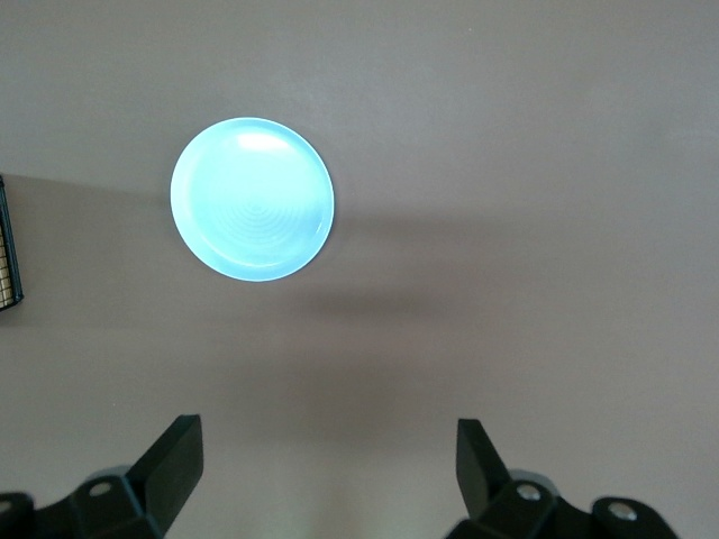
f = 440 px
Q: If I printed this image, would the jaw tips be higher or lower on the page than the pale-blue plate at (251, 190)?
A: In the image, the jaw tips appear lower than the pale-blue plate at (251, 190).
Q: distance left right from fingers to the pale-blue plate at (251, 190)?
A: Best guess: 4.5 in left.
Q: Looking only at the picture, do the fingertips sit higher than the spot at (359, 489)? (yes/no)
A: Yes.
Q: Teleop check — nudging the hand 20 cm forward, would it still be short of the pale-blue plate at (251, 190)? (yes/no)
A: Yes
